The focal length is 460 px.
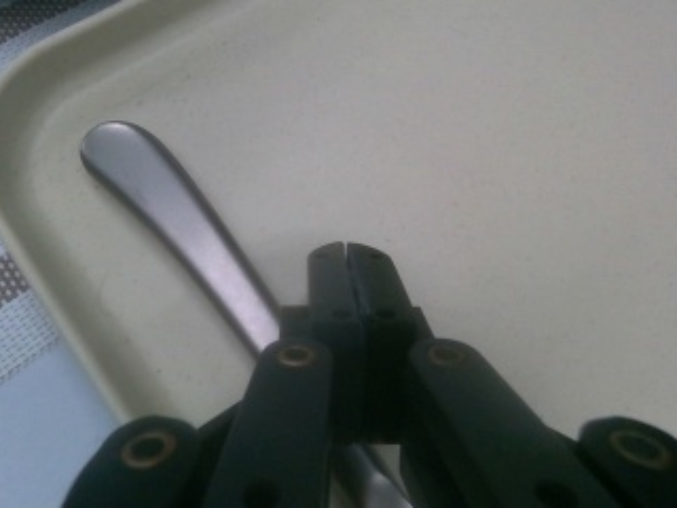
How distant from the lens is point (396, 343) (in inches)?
3.09

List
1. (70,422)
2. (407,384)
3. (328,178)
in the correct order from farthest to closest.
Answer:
1. (328,178)
2. (70,422)
3. (407,384)

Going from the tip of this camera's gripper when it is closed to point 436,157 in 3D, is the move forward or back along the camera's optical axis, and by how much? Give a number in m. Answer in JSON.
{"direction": "forward", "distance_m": 0.019}

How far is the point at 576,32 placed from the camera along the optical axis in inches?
6.09

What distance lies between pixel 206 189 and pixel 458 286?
70 millimetres

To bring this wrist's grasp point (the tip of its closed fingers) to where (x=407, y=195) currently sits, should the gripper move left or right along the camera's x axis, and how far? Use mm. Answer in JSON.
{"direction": "right", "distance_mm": 18}

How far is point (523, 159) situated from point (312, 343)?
3.78 inches

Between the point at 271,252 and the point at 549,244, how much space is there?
7.6cm

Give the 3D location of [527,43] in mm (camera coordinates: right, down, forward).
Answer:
(59, -67, 150)

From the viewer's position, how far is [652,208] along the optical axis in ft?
0.460

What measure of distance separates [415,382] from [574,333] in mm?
74

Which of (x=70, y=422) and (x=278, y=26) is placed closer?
(x=70, y=422)

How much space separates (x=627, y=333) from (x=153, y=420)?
12.2 centimetres

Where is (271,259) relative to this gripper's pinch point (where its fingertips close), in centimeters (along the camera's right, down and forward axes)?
(-1.7, -0.6, 0.2)

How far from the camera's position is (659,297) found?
0.434 feet

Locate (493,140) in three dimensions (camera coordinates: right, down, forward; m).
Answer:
(0.045, -0.033, 0.137)

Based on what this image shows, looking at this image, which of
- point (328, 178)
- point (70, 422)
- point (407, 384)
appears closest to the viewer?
point (407, 384)

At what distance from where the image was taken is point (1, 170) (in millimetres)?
103

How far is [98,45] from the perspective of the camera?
0.116m

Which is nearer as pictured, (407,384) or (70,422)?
(407,384)

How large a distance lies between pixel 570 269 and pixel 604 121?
0.167 ft

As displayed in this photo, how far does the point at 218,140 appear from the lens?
0.400 ft

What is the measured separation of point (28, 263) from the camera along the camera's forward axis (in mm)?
93

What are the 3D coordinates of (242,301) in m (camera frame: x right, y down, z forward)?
(-0.023, 0.011, 0.108)

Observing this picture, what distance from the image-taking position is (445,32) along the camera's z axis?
0.478ft

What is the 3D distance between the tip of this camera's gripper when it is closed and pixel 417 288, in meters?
0.021

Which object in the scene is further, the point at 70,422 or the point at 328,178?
the point at 328,178
